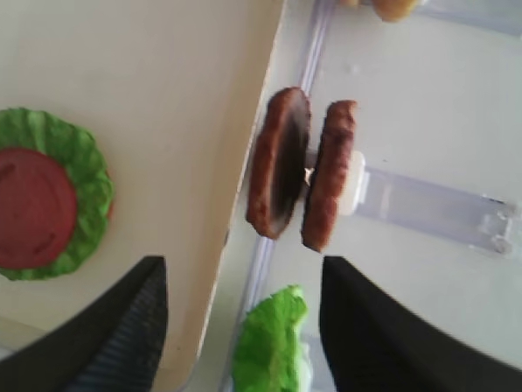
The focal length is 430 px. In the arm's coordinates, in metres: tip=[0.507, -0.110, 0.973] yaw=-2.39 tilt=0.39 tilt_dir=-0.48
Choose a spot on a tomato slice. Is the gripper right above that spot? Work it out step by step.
Tomato slice: pixel (19, 206)
Spot straight below the gripper: (271, 239)
Error right in the picture ≈ -0.177 m
Error up in the picture ≈ 0.016 m
Picture right, in the arm's axes = (cos(yaw), sin(yaw)) = (cos(-2.39), sin(-2.39)) = (-0.731, -0.683)
Picture up, in the arm's axes = (-sin(yaw), cos(yaw)) = (0.683, -0.731)
Move = error right * picture right + error up * picture up = -0.177 * (-0.731, -0.683) + 0.016 * (0.683, -0.731) = (0.140, 0.109) m
Goal = tip + move = (0.507, -0.110) + (0.140, 0.109) = (0.647, -0.001) m
Length of the move = sqrt(0.140^2 + 0.109^2) = 0.177 m
Lined up (within 0.02 m)? 0.177 >= 0.02, so no
